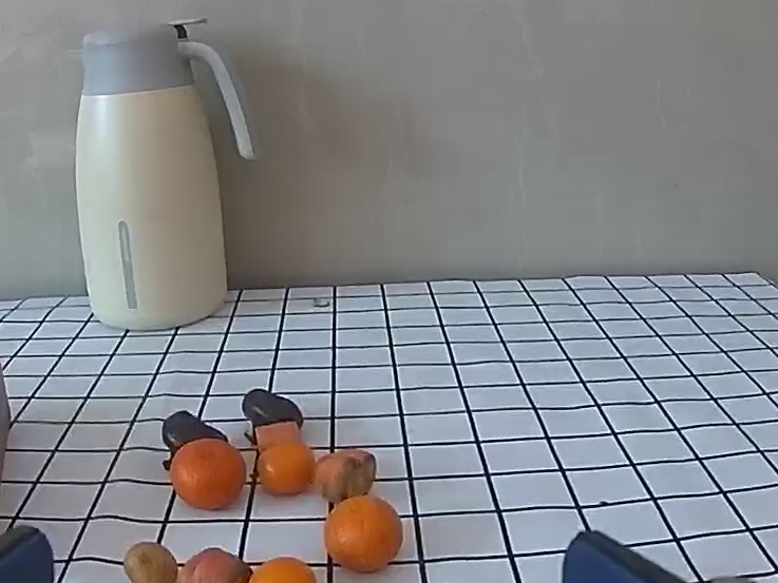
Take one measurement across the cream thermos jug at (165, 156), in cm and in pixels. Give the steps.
True size ≈ 26.8 cm
Edges: (165, 25), (165, 328)
Apparent size = 328 - 25 = 303 px
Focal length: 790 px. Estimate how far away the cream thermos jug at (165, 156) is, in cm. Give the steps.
Distance from the camera = focal length · true size / apparent size = 790 · 26.8 / 303 = 69.9 cm
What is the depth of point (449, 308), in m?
0.72
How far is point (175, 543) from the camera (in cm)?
41.8
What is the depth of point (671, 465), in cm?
45.6
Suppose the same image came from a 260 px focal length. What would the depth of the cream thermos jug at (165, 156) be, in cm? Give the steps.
Distance from the camera = focal length · true size / apparent size = 260 · 26.8 / 303 = 23.0 cm
